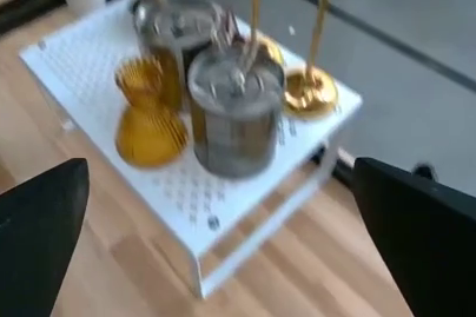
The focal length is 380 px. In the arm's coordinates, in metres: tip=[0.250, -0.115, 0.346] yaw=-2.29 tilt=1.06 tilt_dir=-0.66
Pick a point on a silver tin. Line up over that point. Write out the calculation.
Silver tin: at (236, 110)
Where the gripper would land: below the picture
Offset right in the picture: about 0.011 m
Offset up in the picture: about 0.121 m
Picture right, in the arm's axes = (cos(yaw), sin(yaw)) = (cos(-2.29), sin(-2.29)) = (-0.659, -0.752)
Picture up, in the arm's axes = (-sin(yaw), cos(yaw)) = (0.752, -0.659)
Move = offset right * picture right + offset up * picture up = 0.011 * (-0.659, -0.752) + 0.121 * (0.752, -0.659) = (0.084, -0.088) m
Target = tip + move = (0.250, -0.115) + (0.084, -0.088) = (0.334, -0.203) m
Length of the move = sqrt(0.084^2 + (-0.088)^2) = 0.122 m
Already lined up (within 0.02 m)? 0.122 >= 0.02, so no
